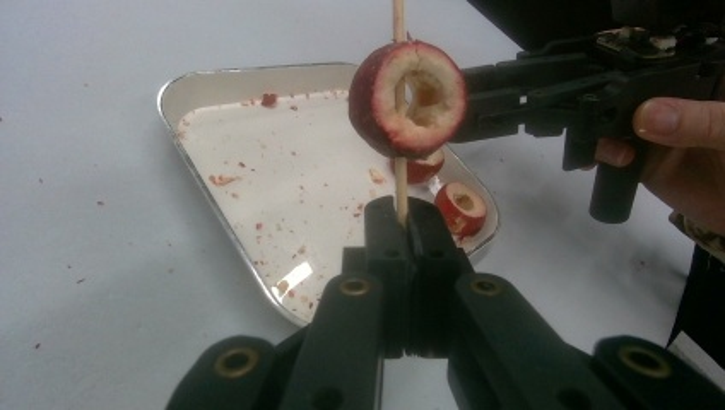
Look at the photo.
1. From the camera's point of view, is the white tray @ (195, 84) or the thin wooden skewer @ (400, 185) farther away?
the white tray
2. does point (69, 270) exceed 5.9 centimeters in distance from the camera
yes
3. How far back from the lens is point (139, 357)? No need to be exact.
12 centimeters
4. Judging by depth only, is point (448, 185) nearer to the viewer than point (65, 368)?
no
